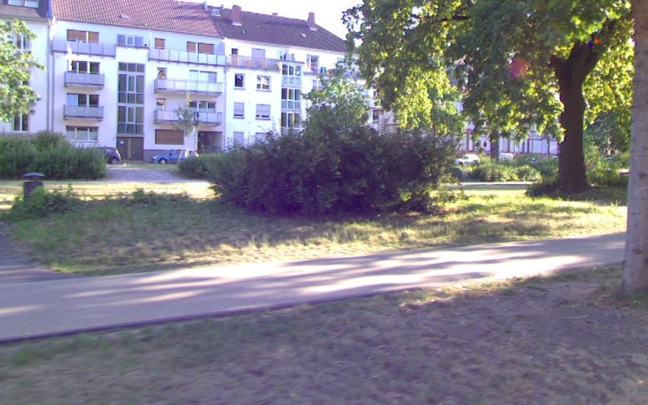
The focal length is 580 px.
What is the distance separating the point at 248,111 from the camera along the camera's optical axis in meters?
56.6

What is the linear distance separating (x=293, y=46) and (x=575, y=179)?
4609 centimetres

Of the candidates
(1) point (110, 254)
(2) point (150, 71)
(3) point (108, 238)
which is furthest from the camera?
(2) point (150, 71)

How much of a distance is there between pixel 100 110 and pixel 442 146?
148 feet

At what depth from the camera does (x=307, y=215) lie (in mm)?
9876

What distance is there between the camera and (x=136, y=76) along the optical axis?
51896 mm

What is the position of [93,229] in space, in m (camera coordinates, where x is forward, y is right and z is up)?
(7.81, -3.20, -0.36)

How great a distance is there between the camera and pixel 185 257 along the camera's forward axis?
22.5 feet

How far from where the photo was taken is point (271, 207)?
10.1 meters

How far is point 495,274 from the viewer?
6.52 metres

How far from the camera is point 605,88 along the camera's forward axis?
22.7 m

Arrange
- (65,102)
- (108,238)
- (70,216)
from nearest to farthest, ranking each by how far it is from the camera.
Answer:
1. (108,238)
2. (70,216)
3. (65,102)

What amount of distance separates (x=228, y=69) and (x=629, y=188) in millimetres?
52498

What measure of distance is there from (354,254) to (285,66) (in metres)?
53.4

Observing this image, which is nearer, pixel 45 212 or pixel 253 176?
pixel 45 212

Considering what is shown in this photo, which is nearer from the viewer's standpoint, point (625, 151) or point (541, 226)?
point (625, 151)

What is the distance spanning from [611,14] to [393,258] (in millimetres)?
3502

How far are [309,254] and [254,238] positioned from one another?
99 centimetres

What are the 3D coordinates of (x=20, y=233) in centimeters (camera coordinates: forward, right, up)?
(733, -399, -40)

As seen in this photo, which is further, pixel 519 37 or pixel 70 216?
pixel 519 37

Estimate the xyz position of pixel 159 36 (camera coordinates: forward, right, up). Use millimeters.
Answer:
(52393, -15481, 14953)

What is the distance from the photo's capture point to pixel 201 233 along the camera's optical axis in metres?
7.93

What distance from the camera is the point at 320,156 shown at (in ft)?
30.0
